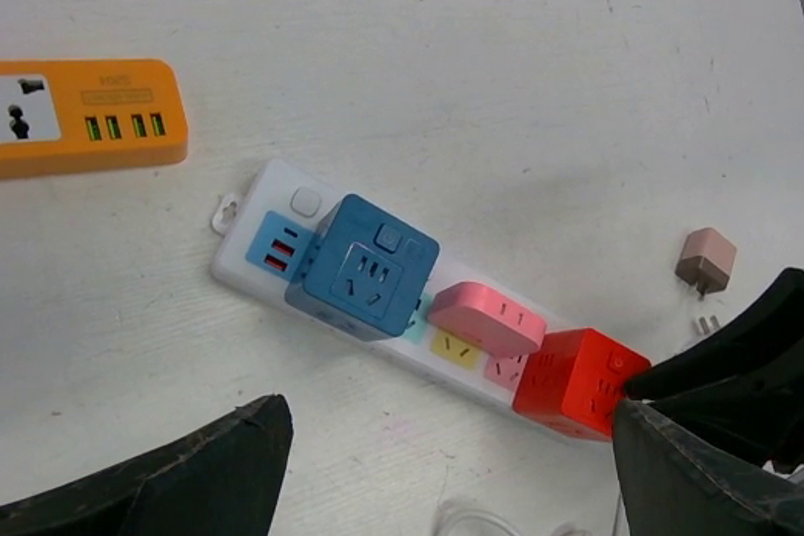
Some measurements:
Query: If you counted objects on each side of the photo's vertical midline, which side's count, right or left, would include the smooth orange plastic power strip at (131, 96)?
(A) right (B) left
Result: B
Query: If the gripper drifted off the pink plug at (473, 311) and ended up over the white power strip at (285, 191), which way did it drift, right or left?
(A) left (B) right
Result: A
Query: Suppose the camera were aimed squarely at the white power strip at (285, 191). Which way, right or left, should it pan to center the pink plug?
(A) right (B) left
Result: A
